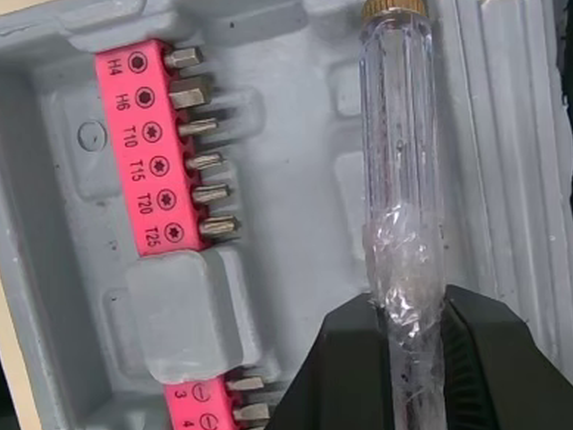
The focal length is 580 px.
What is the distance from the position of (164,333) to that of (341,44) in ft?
0.26

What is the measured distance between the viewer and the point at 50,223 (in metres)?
0.16

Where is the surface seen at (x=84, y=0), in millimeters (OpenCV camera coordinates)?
(-44, -47, 136)

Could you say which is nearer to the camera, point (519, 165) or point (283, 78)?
point (519, 165)

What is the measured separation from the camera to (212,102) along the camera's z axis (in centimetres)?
14.3

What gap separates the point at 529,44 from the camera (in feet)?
0.38

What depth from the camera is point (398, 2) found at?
0.11m

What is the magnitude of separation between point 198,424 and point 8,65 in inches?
3.93

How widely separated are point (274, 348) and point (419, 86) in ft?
0.25

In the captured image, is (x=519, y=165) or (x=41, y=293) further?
(x=41, y=293)

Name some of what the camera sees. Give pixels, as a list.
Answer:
- clear-handled screwdriver (399,149)

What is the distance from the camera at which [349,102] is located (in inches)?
5.20

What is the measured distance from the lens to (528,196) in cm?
11.7

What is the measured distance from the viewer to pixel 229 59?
0.462ft

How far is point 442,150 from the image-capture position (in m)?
0.12

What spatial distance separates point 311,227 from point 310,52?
40mm

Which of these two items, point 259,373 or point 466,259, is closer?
point 466,259

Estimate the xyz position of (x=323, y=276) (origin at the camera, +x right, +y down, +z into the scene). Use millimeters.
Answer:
(9, 15, 140)
